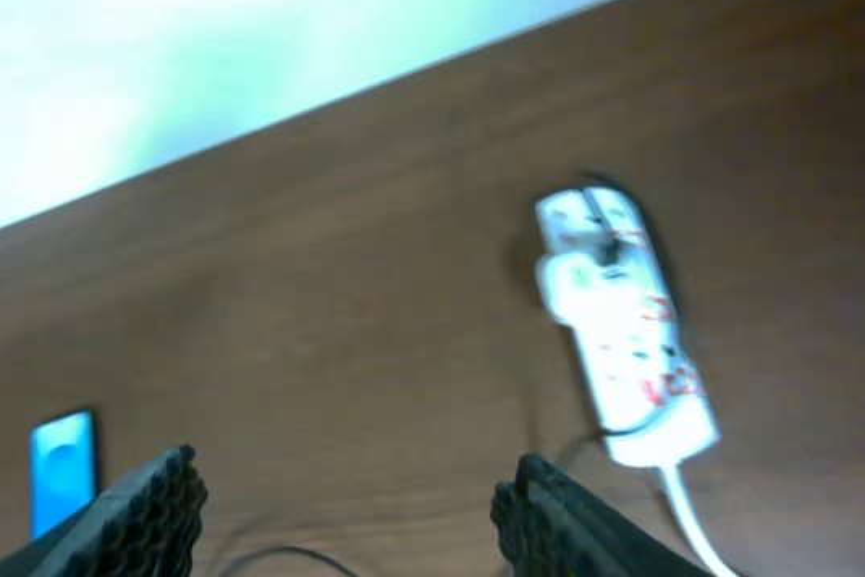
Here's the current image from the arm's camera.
**The white adapter sideways from the fingers: how far?**
Right: 16.5 centimeters.

**How far in front of the end effector tip, along its axis, is the white adapter?**
25.8 centimeters.

